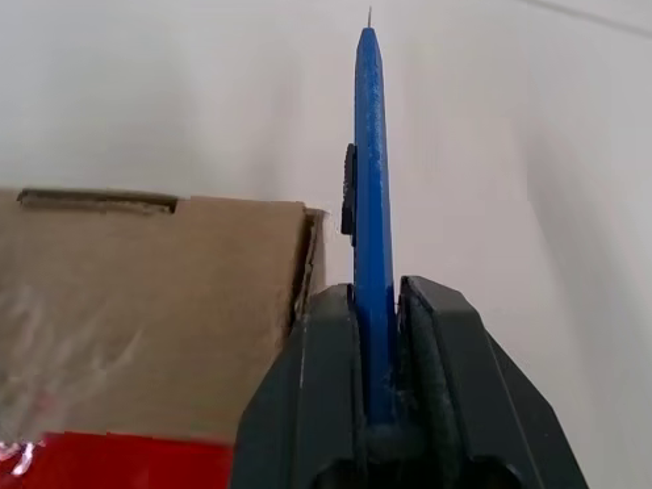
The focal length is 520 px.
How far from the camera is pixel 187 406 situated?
99mm

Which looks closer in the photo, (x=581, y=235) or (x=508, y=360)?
(x=508, y=360)

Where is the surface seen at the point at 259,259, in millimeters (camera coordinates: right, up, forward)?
(-15, -3, 116)

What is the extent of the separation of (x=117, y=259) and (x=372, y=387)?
73mm

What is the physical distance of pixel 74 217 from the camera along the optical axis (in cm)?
12.6

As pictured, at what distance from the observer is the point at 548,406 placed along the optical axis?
0.205 ft

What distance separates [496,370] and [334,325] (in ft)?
0.077

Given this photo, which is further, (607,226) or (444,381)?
(607,226)

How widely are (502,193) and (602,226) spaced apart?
3.9 cm

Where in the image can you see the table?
(464, 166)

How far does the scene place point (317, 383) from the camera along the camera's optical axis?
0.211 feet

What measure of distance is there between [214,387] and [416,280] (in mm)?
44

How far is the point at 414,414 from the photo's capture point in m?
0.069

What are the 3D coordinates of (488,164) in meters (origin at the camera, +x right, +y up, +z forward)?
(0.066, 0.032, 0.207)

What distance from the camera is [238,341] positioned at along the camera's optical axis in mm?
105

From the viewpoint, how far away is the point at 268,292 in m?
0.111

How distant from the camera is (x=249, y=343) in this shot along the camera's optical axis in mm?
105
